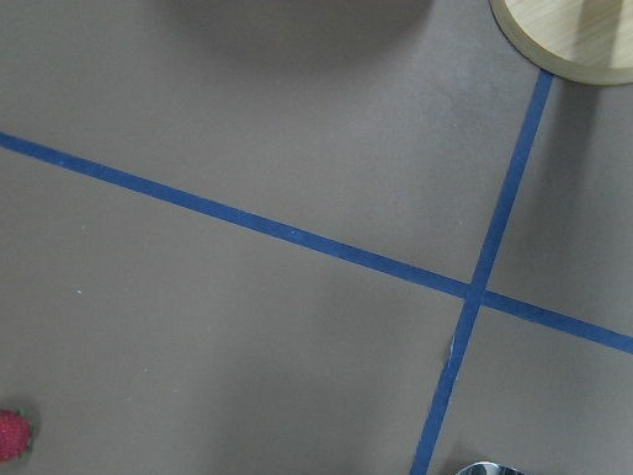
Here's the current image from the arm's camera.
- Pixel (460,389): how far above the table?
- 0.0 centimetres
